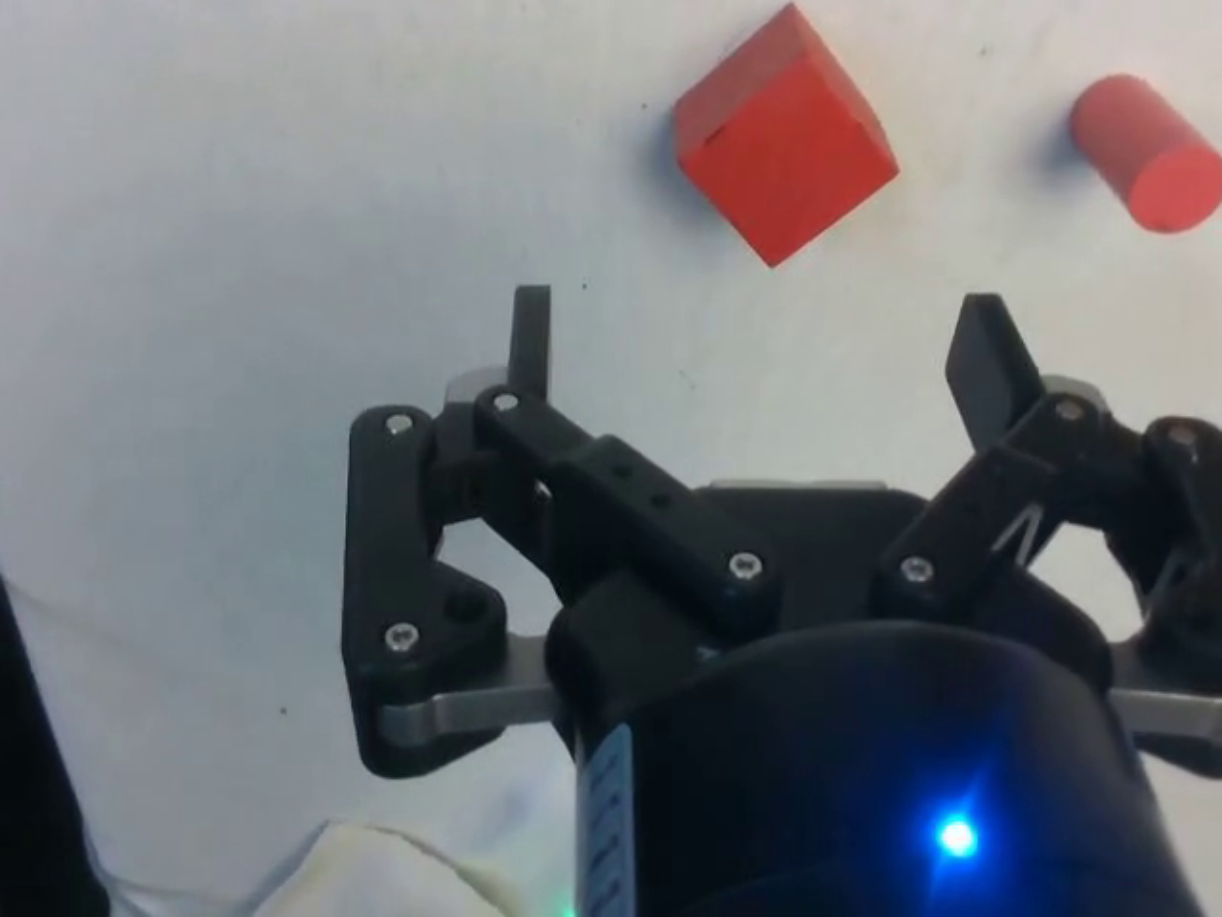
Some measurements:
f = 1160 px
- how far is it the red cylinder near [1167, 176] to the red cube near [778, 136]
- 0.115 metres
